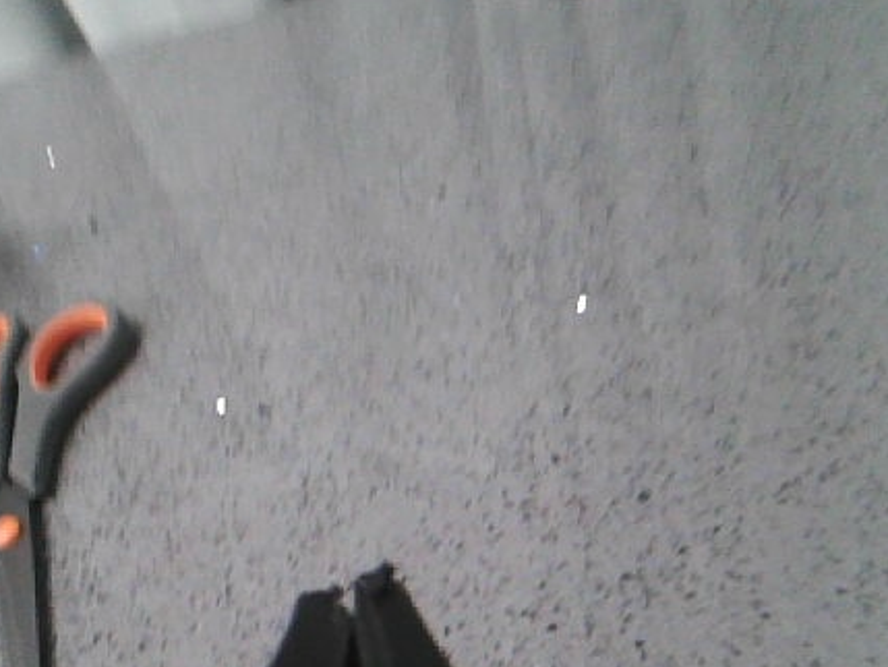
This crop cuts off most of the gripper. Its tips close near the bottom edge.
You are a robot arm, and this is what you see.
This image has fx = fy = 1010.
The separation between the fingertips and the scissors measures 25.7 cm.
